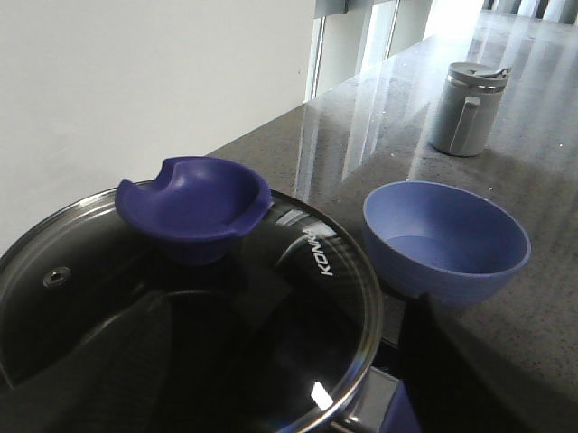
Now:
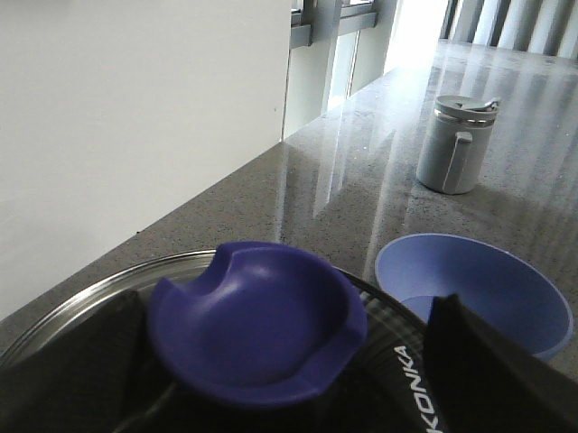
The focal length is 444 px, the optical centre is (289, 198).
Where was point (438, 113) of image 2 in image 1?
[451, 79]
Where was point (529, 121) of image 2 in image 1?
[556, 93]
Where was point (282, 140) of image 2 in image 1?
[306, 102]
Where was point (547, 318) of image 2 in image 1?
[511, 254]
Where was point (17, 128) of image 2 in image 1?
[74, 73]
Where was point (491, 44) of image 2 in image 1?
[536, 16]
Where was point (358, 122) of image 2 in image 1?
[382, 88]
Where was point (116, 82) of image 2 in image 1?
[153, 39]
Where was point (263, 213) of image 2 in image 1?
[279, 163]
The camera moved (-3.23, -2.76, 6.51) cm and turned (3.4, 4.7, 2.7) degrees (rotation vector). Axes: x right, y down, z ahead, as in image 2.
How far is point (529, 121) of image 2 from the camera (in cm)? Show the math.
In image 1: (556, 93)
Lens distortion: small
Corrected for the turn = (556, 93) rotated by (-3.4, -4.7, -2.7) degrees = (501, 113)
Shift in x = 501 - 529 = -28 px
Pixels from centre = 501 - 289 = 212 px
Depth = (focal length * move right - pixels from centre * move ahead) / shift = (444 * (-3.23) - 212 * 6.51) / (-28) = (-1434.12 - 1380.12) / (-28) = -2814.24 / (-28) = 100.5 cm
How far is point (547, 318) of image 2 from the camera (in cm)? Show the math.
In image 1: (511, 254)
Lens distortion: small
Corrected for the turn = (511, 254) rotated by (-3.4, -4.7, -2.7) degrees = (472, 269)
Shift in x = 472 - 547 = -75 px
Pixels from centre = 472 - 289 = 183 px
Depth = (focal length * move right - pixels from centre * move ahead) / shift = (444 * (-3.23) - 183 * 6.51) / (-75) = (-1434.12 - 1191.33) / (-75) = -2625.45 / (-75) = 35.0 cm
